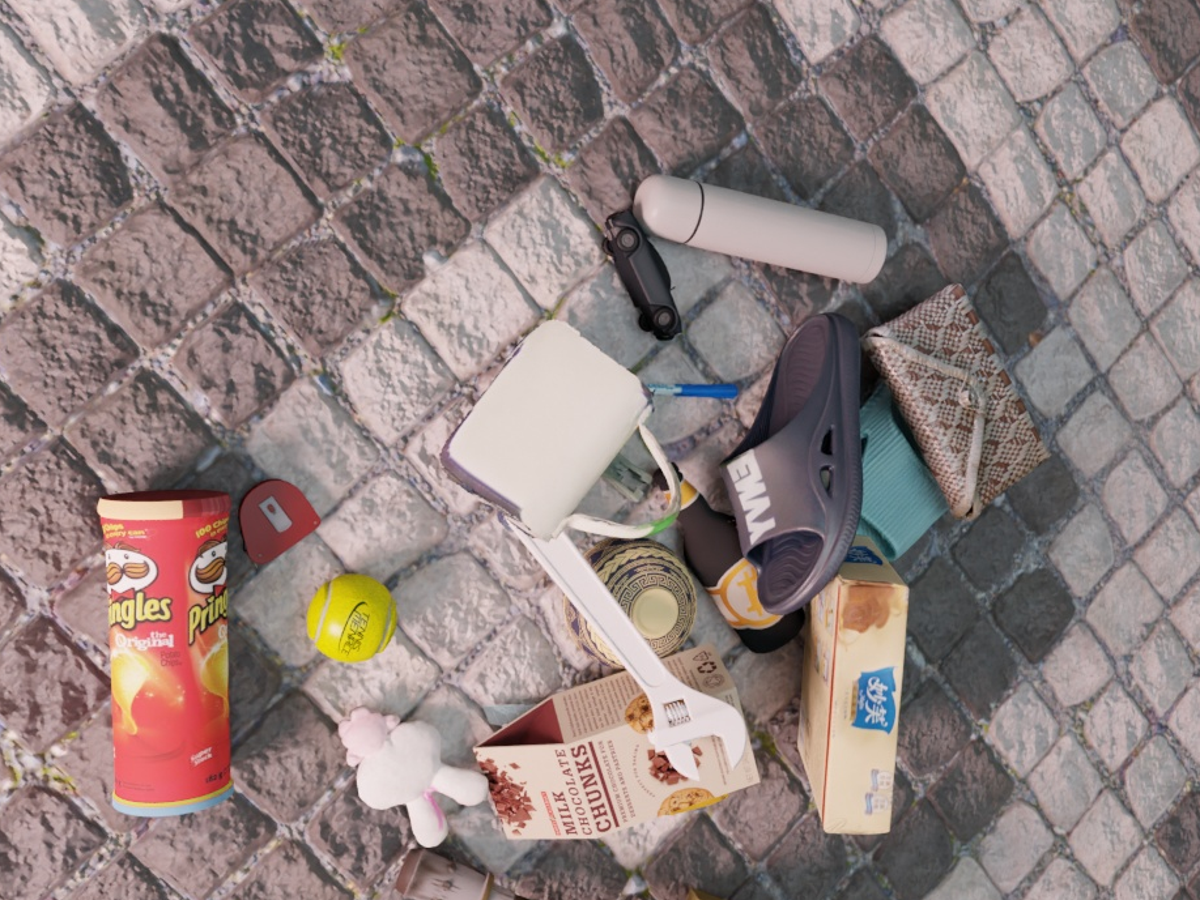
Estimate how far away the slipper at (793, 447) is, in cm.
97.3
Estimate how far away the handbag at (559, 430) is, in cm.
92.7
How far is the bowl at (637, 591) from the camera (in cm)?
98.4
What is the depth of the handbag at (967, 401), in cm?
104.3
